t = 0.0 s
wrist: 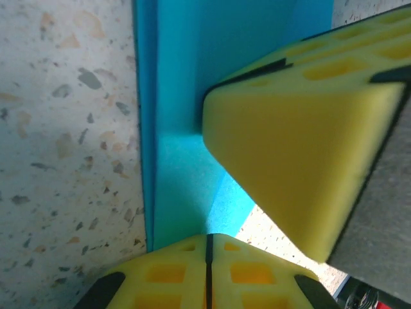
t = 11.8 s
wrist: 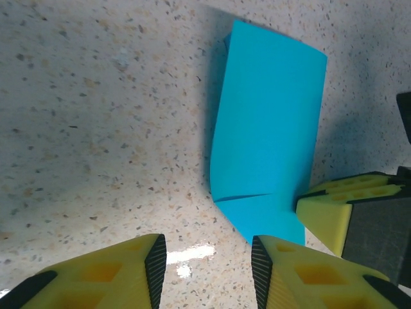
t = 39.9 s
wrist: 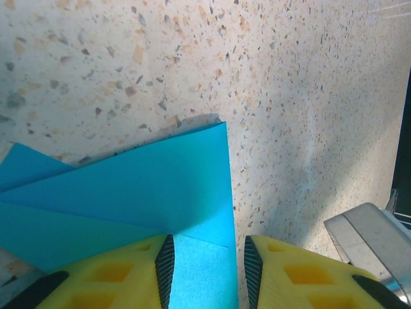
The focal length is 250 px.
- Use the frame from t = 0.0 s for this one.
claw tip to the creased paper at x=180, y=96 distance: 5.7 cm
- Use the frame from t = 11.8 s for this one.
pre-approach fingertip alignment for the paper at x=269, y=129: right 4.1 cm / up 1.1 cm
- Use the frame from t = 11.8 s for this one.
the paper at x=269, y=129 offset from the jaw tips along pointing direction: 9.1 cm
